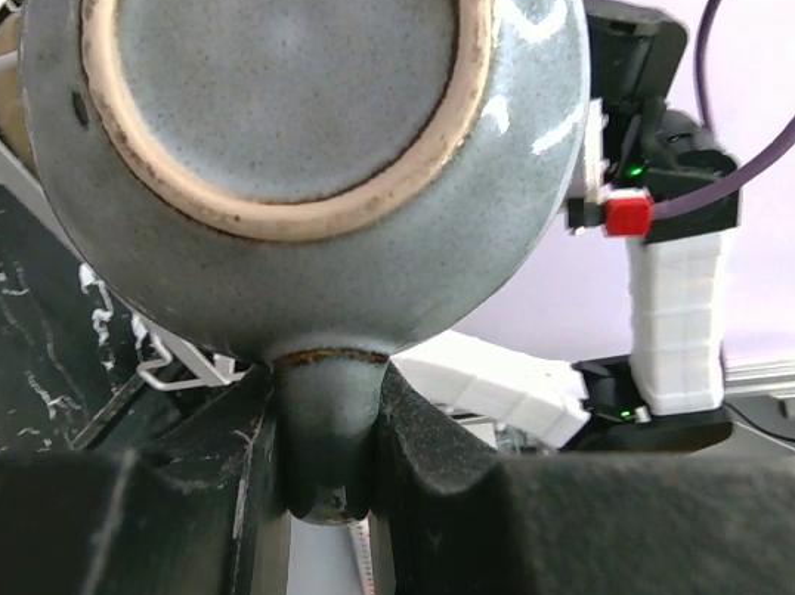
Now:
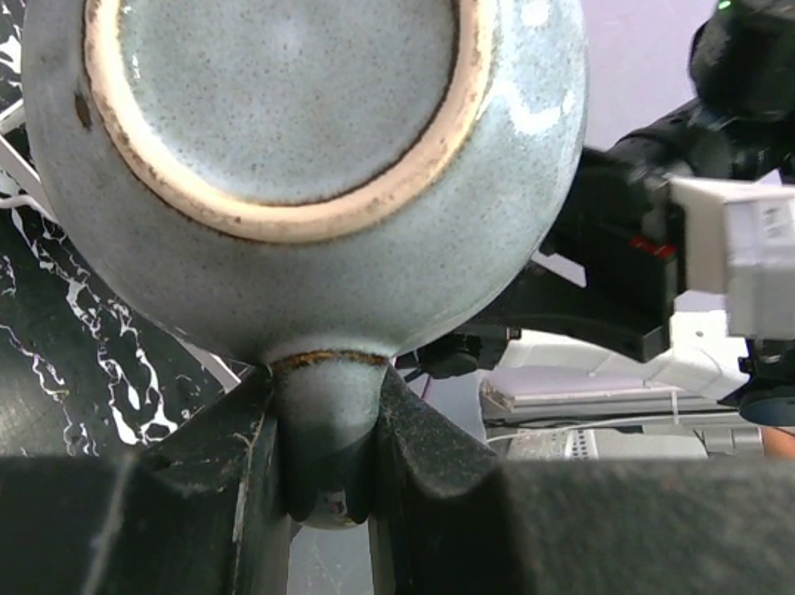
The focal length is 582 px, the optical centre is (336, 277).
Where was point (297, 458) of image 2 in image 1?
on the gripper
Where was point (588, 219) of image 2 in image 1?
hidden
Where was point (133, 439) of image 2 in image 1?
out of view
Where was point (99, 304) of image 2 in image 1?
out of view
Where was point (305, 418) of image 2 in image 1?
on the gripper
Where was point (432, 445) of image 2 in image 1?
on the gripper
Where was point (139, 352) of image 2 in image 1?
out of view
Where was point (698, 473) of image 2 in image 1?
on the gripper
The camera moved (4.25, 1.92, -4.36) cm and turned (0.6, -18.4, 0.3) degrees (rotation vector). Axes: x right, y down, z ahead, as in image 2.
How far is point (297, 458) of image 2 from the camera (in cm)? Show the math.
Same point in image 1: it moves with the camera, so can't triangulate
Depth: about 7.4 cm
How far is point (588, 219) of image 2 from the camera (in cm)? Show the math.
Same point in image 1: hidden, so can't triangulate
Depth: about 27.5 cm
